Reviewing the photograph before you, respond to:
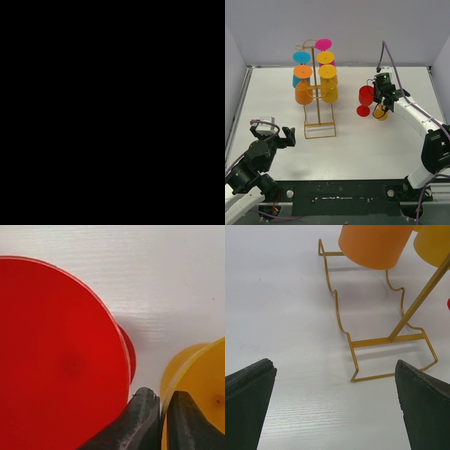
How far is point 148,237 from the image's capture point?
292mm

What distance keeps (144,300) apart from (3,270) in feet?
0.54

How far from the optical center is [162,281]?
0.29 metres

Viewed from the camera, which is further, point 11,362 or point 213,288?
point 213,288

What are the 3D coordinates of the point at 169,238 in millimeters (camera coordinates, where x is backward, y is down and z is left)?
(-290, -78, -46)

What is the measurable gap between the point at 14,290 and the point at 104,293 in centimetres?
15.8

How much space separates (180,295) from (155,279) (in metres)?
0.02

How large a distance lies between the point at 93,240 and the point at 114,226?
20 mm

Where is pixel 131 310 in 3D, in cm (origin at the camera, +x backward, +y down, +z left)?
(-29.2, -2.1, -1.6)

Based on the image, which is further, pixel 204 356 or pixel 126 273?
pixel 126 273

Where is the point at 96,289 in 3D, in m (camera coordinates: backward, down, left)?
(-0.296, -0.037, 0.011)

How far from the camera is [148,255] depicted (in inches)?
11.48

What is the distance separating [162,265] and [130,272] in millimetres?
26

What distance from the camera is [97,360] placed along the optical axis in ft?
0.48

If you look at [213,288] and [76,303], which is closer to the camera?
[76,303]

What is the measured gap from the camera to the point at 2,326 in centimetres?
14.5

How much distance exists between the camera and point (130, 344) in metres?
0.29

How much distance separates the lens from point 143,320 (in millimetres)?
291

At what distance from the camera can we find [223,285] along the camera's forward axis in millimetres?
284

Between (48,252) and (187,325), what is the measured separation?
0.12m

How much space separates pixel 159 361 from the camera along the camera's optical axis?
28.8 cm
